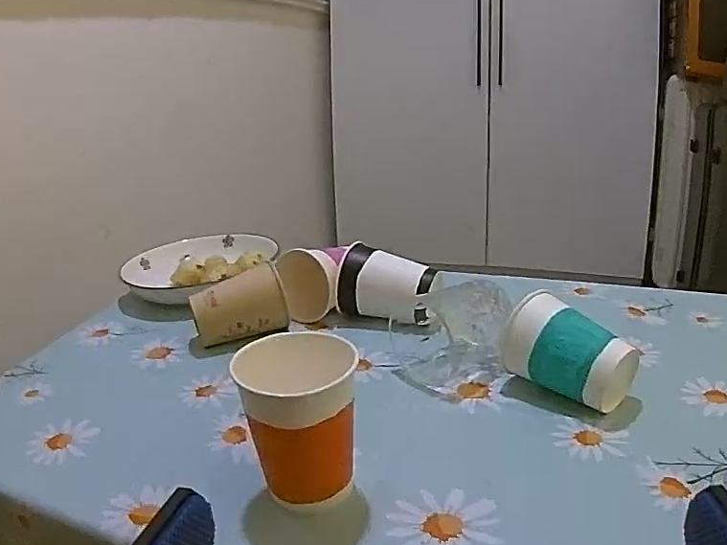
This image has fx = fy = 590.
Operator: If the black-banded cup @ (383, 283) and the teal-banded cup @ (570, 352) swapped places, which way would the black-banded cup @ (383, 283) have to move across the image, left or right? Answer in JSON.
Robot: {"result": "right"}
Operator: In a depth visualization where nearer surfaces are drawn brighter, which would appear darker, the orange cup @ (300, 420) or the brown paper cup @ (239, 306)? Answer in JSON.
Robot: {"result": "the brown paper cup"}
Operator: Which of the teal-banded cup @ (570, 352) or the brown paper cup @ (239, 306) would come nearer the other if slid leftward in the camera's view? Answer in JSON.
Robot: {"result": "the teal-banded cup"}
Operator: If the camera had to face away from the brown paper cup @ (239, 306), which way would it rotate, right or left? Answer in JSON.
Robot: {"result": "right"}
